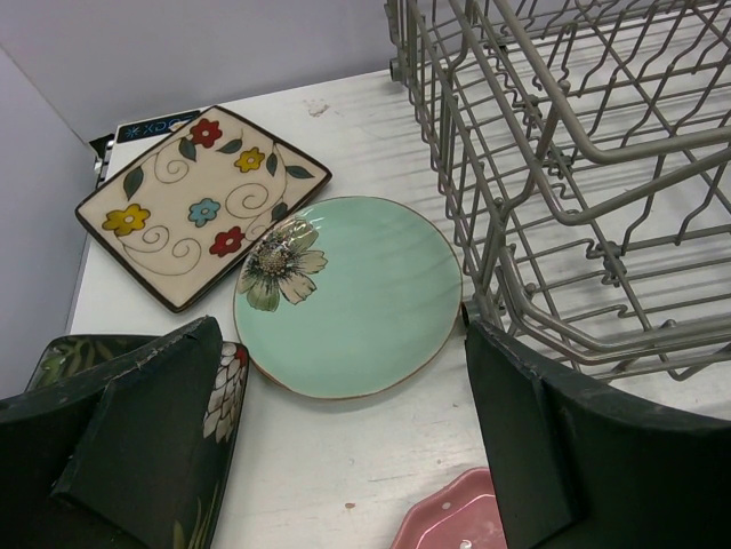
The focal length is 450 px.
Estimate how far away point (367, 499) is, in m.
0.317
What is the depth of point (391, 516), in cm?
30.9
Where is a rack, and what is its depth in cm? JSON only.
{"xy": [572, 117], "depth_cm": 16.6}
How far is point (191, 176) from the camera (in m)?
0.505
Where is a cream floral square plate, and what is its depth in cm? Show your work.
Position in the image: (184, 212)
Opposite edges: (123, 266), (269, 134)
Size in pixels = √((269 − 123)² + (266 − 134)²) = 197 px
True size ≈ 21.5 cm
Depth = focal length × true size ÷ size in pixels = 450 × 21.5 ÷ 197 = 49.1 cm
